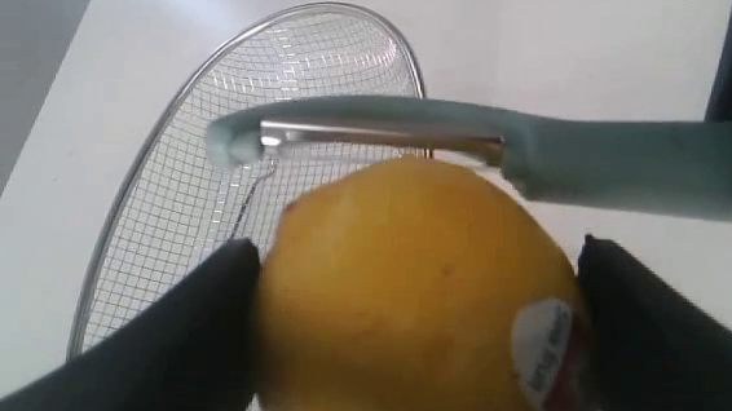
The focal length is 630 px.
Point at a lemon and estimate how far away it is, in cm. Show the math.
Pixel: (417, 305)
Opposite edges: (256, 304), (582, 304)
Apparent size = 582 − 256 = 326 px
Actual size ≈ 5.1 cm
Distance from the camera = focal length × actual size ÷ apparent size = 630 × 5.1 ÷ 326 = 9.9 cm
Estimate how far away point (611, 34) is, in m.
0.348
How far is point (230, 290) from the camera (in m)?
0.097
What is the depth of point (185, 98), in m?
0.397
